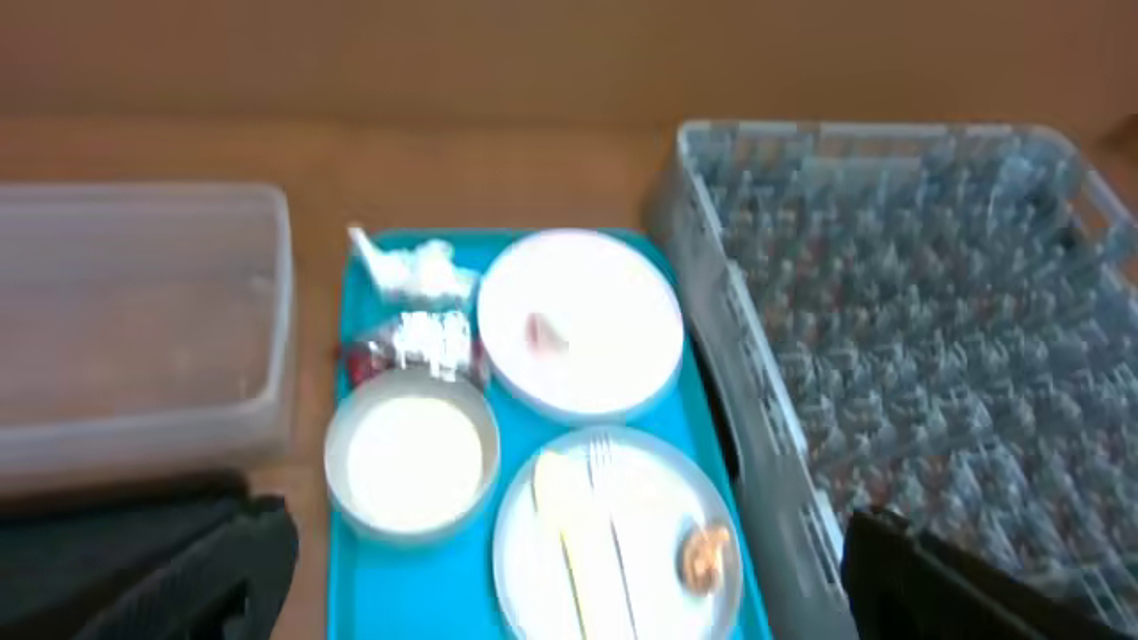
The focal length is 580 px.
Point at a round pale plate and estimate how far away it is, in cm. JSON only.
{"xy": [571, 276], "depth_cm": 55.1}
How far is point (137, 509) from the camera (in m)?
0.393
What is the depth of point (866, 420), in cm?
52.2
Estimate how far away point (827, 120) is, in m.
0.721
